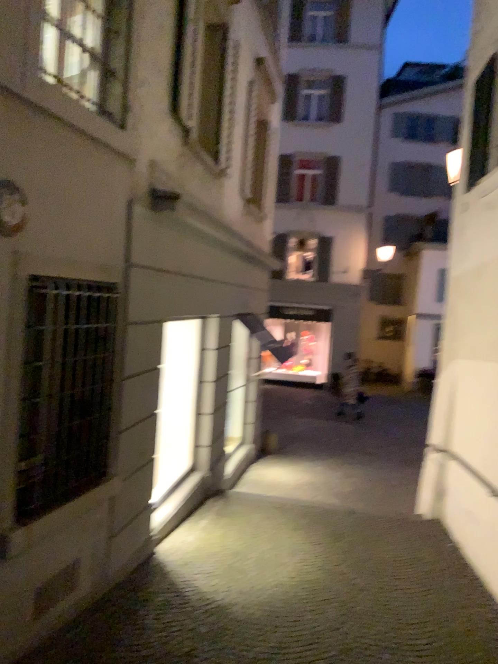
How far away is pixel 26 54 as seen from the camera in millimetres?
2846

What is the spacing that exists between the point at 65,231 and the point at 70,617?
2571mm

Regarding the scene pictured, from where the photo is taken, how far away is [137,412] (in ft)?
15.3

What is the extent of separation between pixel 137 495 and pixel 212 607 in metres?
1.13

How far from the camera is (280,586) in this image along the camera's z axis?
14.9 ft

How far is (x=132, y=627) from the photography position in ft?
12.1

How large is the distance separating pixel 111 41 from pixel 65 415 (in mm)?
2614

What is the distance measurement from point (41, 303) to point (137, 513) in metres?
2.42

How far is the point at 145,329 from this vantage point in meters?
4.67

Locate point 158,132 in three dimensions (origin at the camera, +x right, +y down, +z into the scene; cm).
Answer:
(-74, -158, 455)

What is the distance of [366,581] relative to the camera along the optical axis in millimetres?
4754

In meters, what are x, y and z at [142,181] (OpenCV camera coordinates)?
(-0.82, -1.12, 4.32)

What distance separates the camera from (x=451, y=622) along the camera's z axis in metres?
4.16

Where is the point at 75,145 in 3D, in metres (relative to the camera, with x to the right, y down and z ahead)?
(-1.05, -1.10, 3.38)

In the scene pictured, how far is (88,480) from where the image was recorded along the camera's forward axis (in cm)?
383

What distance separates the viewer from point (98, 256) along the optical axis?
3764 millimetres
